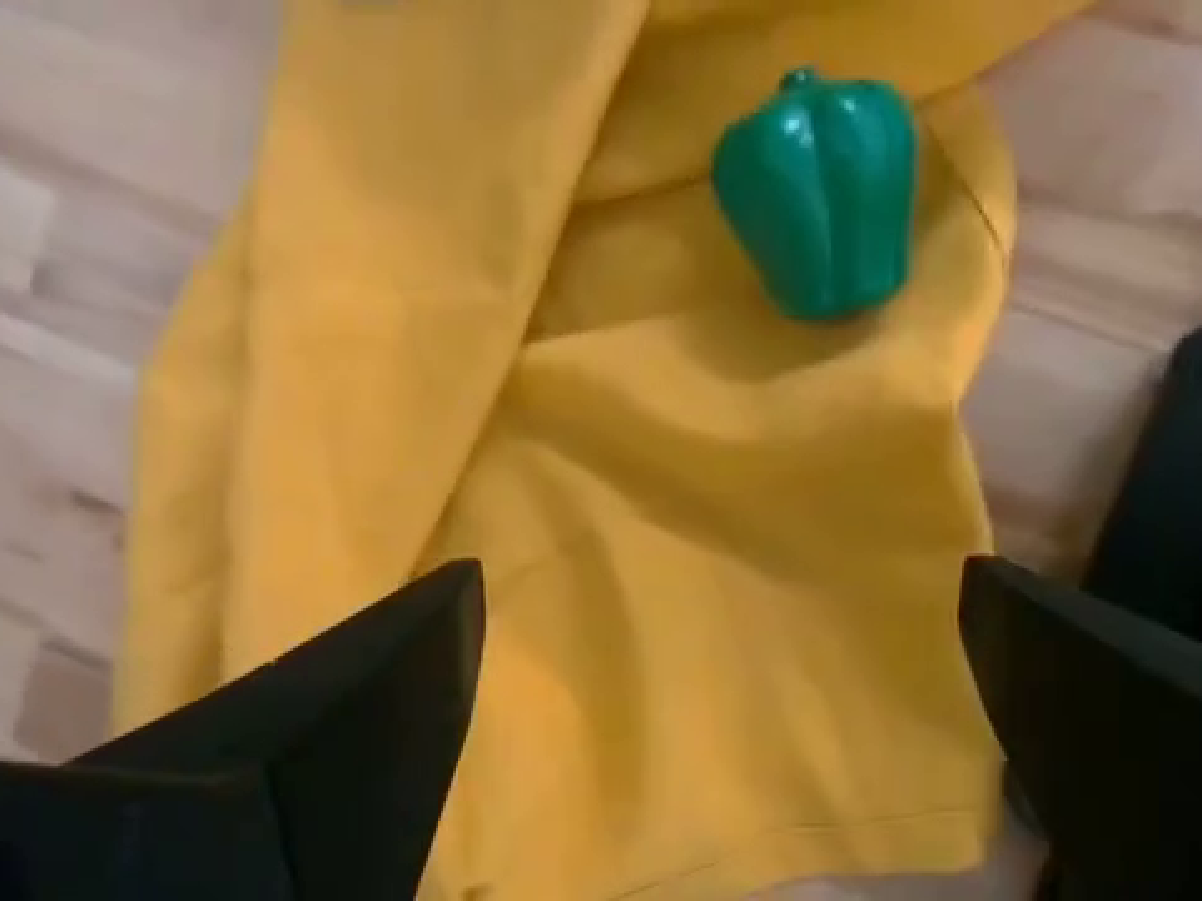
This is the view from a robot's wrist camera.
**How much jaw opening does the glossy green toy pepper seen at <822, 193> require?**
4.6 cm

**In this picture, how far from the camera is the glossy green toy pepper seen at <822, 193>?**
18.3 cm

